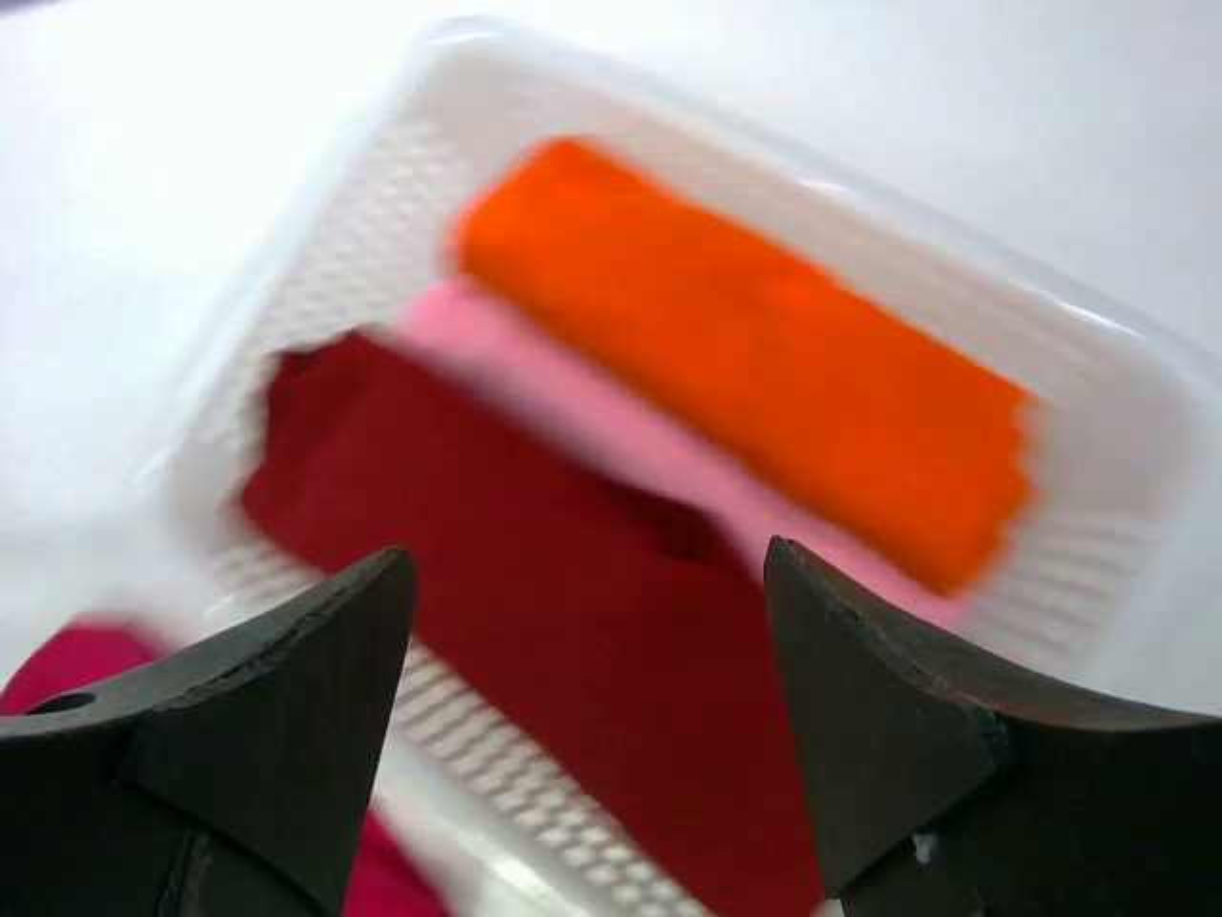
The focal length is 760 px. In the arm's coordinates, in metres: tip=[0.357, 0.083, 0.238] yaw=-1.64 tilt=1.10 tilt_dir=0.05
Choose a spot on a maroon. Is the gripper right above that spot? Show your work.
Maroon: at (516, 574)
Going straight down, the gripper lands at: (684, 588)
Error right in the image ≈ -0.062 m
Error up in the image ≈ 0.007 m
Image right, in the arm's axes = (cos(yaw), sin(yaw)) = (cos(-1.64), sin(-1.64)) = (-0.069, -0.998)
Image up, in the arm's axes = (-sin(yaw), cos(yaw)) = (0.998, -0.069)
Move = error right × image right + error up × image up = -0.062 × (-0.069, -0.998) + 0.007 × (0.998, -0.069) = (0.011, 0.061) m
Target = tip + move = (0.357, 0.083) + (0.011, 0.061) = (0.368, 0.144) m
Length of the move = √(0.011² + 0.061²) = 0.062 m
Lined up (within 0.02 m)? 0.062 ≥ 0.02, so no
